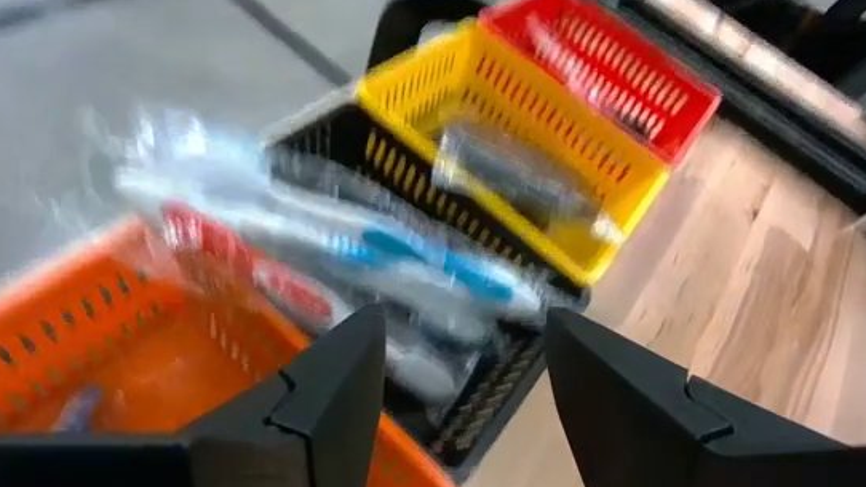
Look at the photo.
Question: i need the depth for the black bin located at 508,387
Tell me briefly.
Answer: The depth is 21.0 centimetres.

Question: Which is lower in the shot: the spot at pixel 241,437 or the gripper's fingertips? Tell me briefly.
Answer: In the shot, the spot at pixel 241,437 appears lower than the gripper's fingertips.

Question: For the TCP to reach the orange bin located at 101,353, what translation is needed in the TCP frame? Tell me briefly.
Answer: You'd move 13.9 centimetres left, 5.5 centimetres down and 8.3 centimetres forward.

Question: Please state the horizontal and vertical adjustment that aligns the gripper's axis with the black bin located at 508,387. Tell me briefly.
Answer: The offset is 2.5 centimetres right and 7.0 centimetres down.

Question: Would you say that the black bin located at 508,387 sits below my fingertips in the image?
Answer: Yes.

